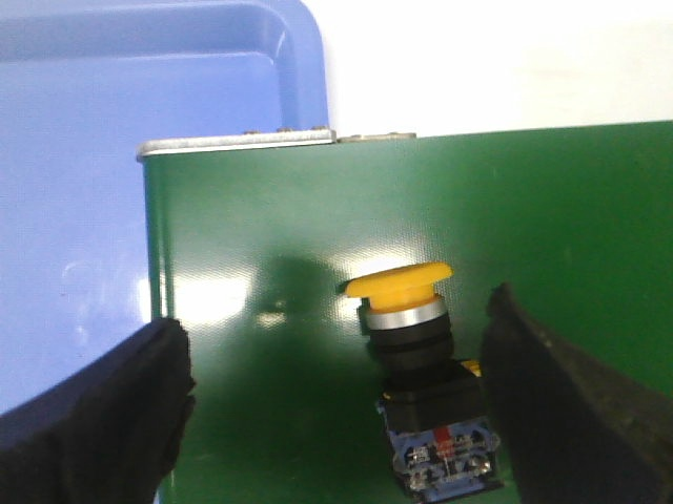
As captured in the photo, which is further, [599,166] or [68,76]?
[68,76]

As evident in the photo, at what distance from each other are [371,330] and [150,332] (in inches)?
3.94

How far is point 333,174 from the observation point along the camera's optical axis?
20.2 centimetres

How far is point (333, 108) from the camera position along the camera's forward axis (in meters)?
0.27

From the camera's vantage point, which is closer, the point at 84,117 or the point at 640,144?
the point at 640,144

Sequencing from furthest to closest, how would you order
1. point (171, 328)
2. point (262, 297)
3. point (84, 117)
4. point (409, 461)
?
point (84, 117)
point (262, 297)
point (409, 461)
point (171, 328)

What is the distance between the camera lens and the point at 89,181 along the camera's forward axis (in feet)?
0.86

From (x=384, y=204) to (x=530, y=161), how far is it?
0.06 metres

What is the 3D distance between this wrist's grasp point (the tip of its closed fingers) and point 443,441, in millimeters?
75

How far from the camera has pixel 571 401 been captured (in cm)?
8.1

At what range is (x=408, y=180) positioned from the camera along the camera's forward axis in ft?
0.67

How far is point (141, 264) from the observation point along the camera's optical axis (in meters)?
0.26

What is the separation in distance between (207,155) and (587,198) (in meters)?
0.15

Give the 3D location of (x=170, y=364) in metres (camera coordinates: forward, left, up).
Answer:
(0.103, 0.033, -0.026)

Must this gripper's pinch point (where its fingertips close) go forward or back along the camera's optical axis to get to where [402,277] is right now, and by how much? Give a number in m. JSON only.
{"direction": "forward", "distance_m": 0.068}

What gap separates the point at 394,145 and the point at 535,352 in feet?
0.41

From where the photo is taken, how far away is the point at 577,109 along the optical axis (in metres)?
0.28

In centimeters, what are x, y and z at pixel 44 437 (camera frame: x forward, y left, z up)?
(6.7, 3.7, -2.6)

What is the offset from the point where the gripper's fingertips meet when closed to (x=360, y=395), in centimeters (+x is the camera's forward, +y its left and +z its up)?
(7.8, -0.9, -2.8)

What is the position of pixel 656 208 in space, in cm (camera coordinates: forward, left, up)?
(20.4, -12.5, 0.9)

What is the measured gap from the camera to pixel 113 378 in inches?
3.31

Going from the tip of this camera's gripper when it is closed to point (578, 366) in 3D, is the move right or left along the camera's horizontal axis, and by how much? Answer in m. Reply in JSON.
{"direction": "right", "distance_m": 0.040}

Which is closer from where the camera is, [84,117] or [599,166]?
[599,166]

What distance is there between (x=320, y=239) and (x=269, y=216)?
21 millimetres

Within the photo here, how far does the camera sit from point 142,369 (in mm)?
90

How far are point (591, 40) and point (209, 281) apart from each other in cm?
23.7

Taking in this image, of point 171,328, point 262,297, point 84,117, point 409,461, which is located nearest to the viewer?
point 171,328
